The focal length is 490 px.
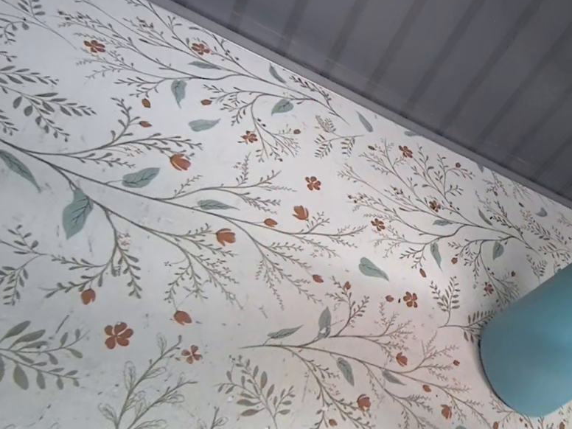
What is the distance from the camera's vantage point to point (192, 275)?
404mm

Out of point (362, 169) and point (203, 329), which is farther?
point (362, 169)

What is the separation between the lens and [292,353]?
15.34 inches

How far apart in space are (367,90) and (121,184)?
0.328 m

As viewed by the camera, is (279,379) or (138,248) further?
(138,248)

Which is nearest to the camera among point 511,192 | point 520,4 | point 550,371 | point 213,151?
point 550,371

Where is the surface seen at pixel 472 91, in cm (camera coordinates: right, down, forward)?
(23.6, -14.9, 59.8)

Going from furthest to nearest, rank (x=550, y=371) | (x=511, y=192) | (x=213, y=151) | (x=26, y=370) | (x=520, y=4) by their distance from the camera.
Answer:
(x=511, y=192)
(x=520, y=4)
(x=213, y=151)
(x=550, y=371)
(x=26, y=370)

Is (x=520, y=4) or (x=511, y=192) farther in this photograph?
(x=511, y=192)

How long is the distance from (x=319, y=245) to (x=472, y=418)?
0.197 metres

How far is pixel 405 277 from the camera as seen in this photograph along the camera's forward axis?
471 millimetres

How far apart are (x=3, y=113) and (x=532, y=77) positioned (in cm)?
52.3

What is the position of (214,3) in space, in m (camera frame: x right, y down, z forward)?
(-0.071, -0.219, 0.601)

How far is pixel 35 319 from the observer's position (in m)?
0.356

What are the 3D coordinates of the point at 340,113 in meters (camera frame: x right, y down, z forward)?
(0.066, -0.109, 0.578)

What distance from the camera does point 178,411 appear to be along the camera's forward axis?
1.133ft

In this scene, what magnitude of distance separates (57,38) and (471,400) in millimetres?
457

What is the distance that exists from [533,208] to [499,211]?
0.072m

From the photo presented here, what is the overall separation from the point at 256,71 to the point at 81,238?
25.3cm

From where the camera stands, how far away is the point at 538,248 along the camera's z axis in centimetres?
57.2

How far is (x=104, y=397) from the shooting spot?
340 mm

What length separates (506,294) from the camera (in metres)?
0.505

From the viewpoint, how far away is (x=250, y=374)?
0.373 m
